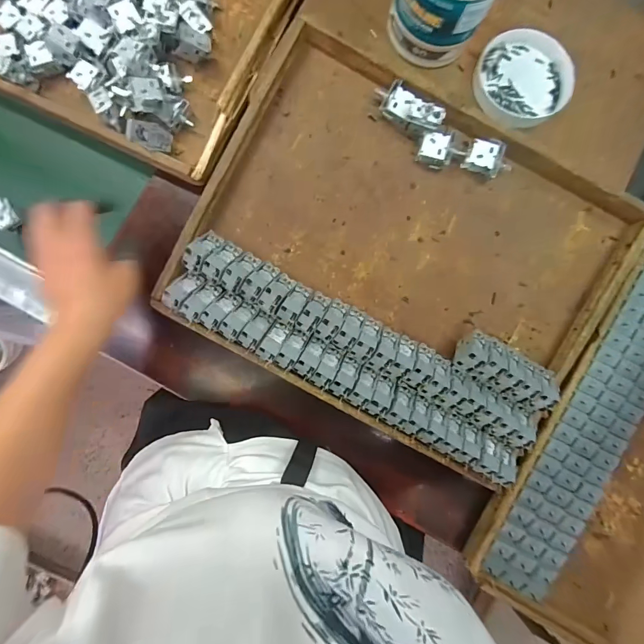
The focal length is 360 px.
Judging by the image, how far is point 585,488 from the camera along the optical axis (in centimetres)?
47.3

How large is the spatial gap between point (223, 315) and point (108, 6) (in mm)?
399

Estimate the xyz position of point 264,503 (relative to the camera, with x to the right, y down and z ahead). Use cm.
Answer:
(-3.8, 11.8, 24.0)

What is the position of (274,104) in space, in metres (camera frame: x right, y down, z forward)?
(-0.059, -0.272, 0.444)

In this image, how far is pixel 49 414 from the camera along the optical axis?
1.031 feet

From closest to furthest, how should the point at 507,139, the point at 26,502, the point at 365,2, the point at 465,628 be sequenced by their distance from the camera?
the point at 465,628
the point at 26,502
the point at 507,139
the point at 365,2

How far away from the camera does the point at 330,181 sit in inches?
17.83

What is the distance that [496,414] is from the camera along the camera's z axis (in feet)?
1.419

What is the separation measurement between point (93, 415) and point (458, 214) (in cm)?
118.0

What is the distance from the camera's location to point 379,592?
0.734 feet

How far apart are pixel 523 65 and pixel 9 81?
0.654 m

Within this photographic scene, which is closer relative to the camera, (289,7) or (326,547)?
(326,547)

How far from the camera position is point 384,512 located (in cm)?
43.9

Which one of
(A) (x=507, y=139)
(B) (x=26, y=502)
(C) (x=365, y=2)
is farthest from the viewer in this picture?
(C) (x=365, y=2)

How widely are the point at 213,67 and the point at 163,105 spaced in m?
0.102

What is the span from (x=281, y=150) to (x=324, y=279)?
17.1 cm

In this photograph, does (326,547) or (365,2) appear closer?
(326,547)

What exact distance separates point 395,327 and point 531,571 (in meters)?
0.349

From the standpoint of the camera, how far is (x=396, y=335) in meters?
0.454

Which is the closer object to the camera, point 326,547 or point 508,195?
point 326,547

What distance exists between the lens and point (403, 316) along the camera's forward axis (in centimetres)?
47.5

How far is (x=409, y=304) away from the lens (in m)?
0.473

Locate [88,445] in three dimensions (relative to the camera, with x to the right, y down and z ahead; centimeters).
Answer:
(-71.4, 37.4, 111.5)
